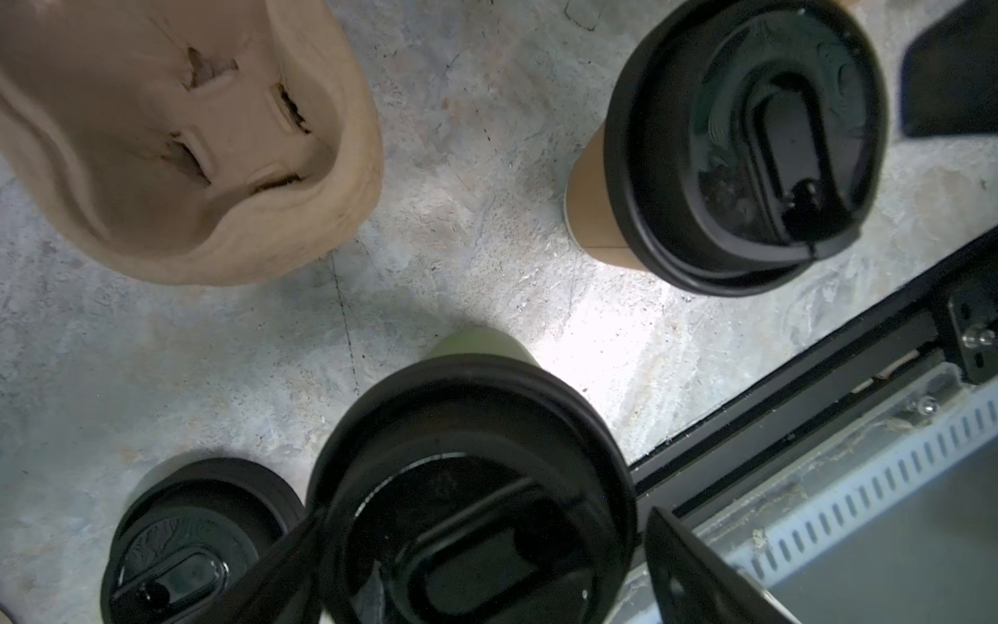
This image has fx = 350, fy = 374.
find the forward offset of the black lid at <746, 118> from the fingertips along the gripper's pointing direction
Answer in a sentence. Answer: The gripper's remaining advance to be level with the black lid at <746, 118> is 4.6 centimetres.
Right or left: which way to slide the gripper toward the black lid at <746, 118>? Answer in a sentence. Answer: Relative to my fingers, the black lid at <746, 118> is on my right.
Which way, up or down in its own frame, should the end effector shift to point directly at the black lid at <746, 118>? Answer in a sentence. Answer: In the gripper frame, pointing straight at the black lid at <746, 118> requires the gripper to move up.
